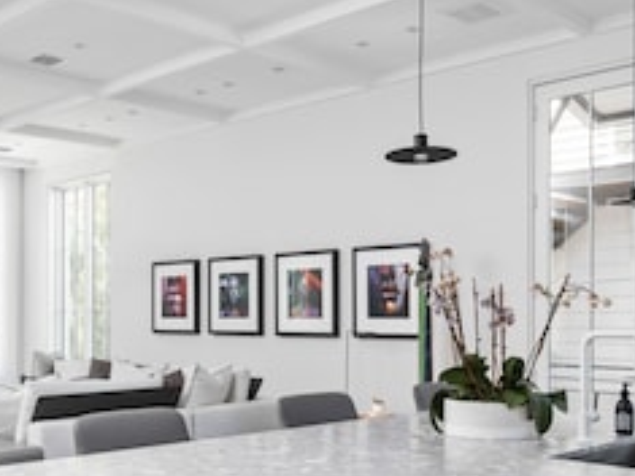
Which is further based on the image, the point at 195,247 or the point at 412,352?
the point at 195,247

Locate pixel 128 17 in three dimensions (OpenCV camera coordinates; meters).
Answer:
(-1.18, -1.37, 5.78)

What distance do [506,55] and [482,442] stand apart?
13.8ft

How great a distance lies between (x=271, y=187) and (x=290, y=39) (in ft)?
6.98

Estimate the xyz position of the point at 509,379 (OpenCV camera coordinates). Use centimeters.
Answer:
(60, 45, 283)

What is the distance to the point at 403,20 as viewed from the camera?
231 inches

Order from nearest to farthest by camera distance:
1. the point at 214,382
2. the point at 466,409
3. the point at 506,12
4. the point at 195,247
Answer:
the point at 466,409 < the point at 506,12 < the point at 214,382 < the point at 195,247

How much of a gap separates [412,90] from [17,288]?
5.97m

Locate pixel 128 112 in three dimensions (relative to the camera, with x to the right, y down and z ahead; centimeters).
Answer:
(-169, -111, 823)

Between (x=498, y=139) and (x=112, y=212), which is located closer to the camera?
(x=498, y=139)

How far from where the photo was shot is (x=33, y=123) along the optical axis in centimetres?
855

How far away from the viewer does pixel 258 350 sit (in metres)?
8.08

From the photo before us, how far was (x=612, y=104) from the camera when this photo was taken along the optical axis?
5857 millimetres

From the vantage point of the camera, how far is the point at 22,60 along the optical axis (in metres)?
6.85

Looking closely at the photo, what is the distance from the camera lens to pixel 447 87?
674 cm

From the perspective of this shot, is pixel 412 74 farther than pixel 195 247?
No

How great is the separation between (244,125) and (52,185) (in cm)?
327

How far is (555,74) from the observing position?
20.0 feet

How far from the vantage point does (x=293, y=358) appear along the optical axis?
777cm

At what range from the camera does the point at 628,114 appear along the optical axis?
227 inches

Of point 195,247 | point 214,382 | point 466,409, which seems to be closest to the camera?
point 466,409

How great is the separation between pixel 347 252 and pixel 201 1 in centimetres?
257

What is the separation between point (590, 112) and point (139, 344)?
525 cm
